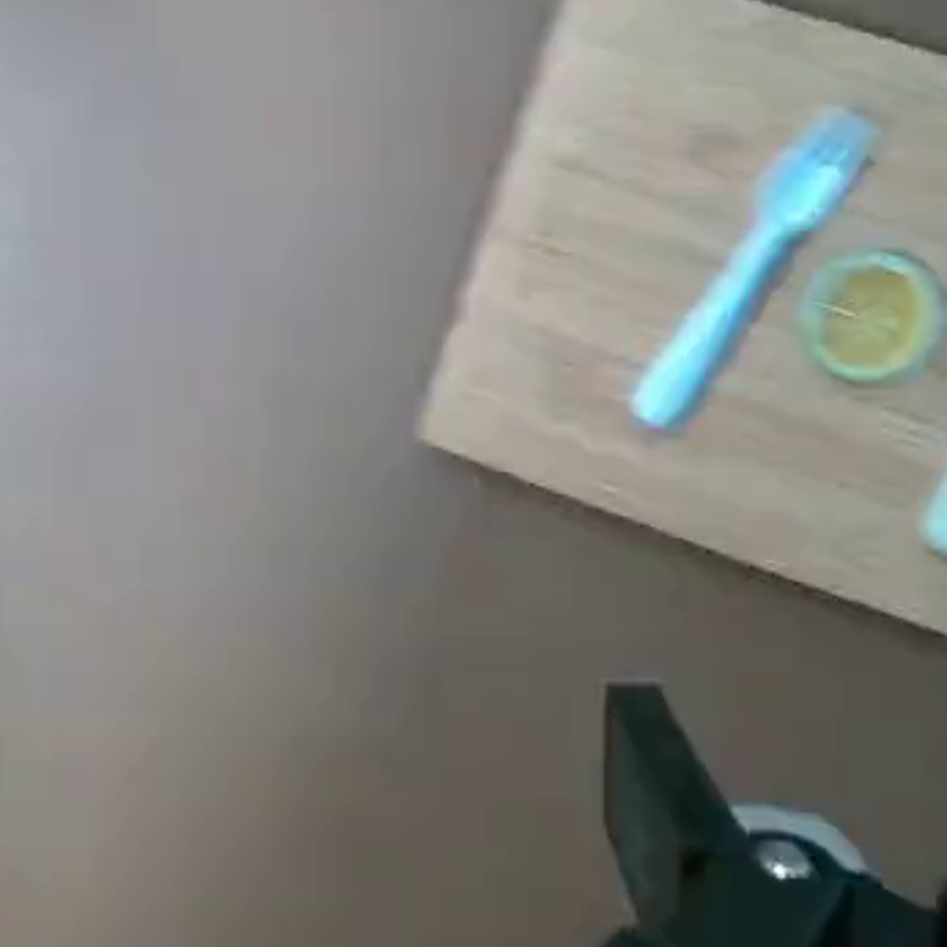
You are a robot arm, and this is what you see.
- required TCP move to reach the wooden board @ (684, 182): right by 16 centimetres, up by 8 centimetres, forward by 34 centimetres
